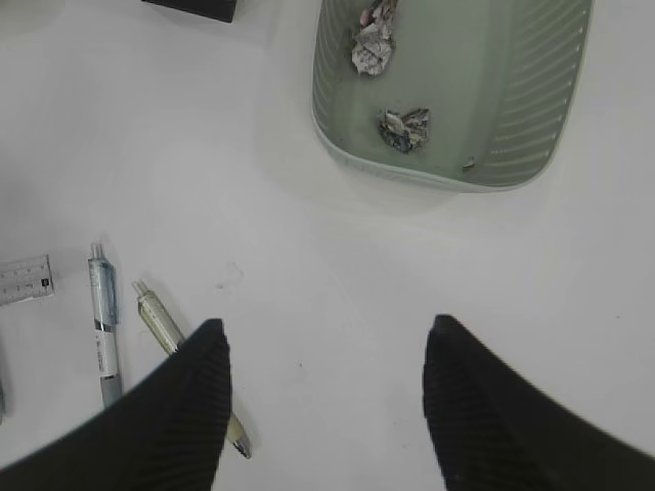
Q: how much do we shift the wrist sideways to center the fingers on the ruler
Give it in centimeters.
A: I need to move sideways to line up with the ruler, and the move is 21.3 cm left.
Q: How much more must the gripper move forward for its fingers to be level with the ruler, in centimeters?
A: Moving straight along its axis, the tool tip reaches the level of the ruler after 22.5 cm.
